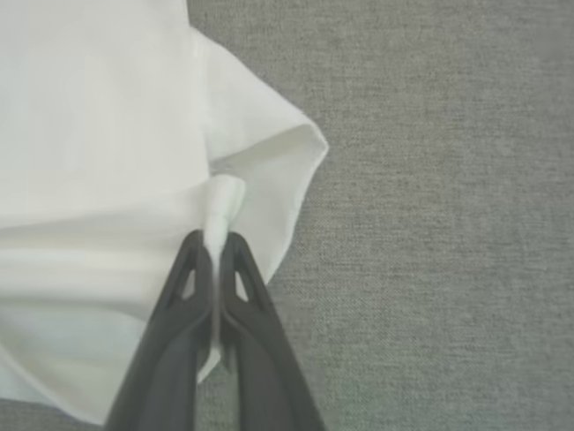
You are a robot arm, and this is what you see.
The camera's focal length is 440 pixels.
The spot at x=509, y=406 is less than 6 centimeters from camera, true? No.
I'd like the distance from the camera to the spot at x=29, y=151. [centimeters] 12.8
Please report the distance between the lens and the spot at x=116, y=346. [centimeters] 12.3
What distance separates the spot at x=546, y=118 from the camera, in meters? 0.176
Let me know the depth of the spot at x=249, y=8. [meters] 0.175
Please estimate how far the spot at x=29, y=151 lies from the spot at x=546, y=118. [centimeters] 18.2
